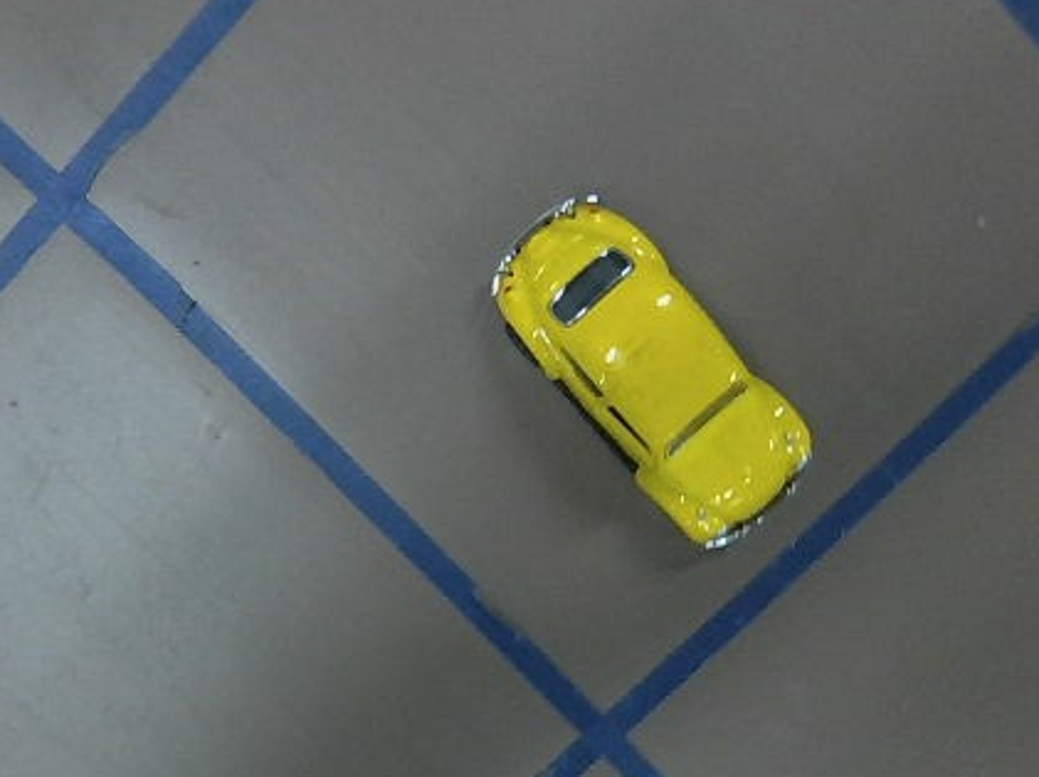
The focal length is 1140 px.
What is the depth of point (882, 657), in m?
0.374
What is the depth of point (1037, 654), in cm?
37.2
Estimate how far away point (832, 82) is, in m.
0.343
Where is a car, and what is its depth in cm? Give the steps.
Position in the image: (714, 445)
Opposite edges: (529, 230), (771, 507)
Size in pixels = √((771 − 529)² + (507 − 230)²) = 368 px
Physical size ≈ 11.0 cm
Distance = focal length × physical size ÷ size in pixels = 1140 × 11.0 ÷ 368 = 34.1 cm
